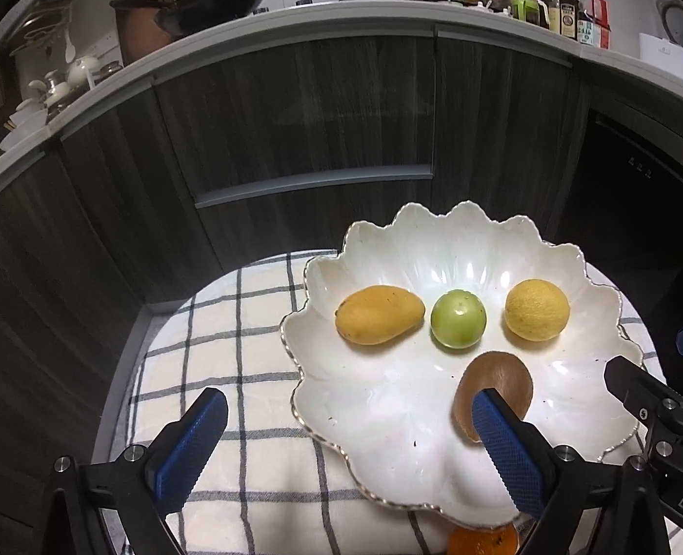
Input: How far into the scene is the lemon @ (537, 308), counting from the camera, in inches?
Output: ~8.1 inches
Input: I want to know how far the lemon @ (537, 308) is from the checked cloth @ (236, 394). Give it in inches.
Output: ~10.5 inches
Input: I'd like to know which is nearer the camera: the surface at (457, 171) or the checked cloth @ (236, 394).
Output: The checked cloth @ (236, 394)
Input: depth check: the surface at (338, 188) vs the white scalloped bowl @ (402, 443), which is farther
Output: The surface at (338, 188)
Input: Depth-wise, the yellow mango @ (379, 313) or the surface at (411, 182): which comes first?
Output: The yellow mango @ (379, 313)
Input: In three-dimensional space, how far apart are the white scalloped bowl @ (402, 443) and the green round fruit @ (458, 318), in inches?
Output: ~4.1 inches
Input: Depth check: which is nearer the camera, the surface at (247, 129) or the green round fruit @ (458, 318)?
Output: The green round fruit @ (458, 318)
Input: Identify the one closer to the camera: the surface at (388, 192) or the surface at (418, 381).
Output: The surface at (418, 381)
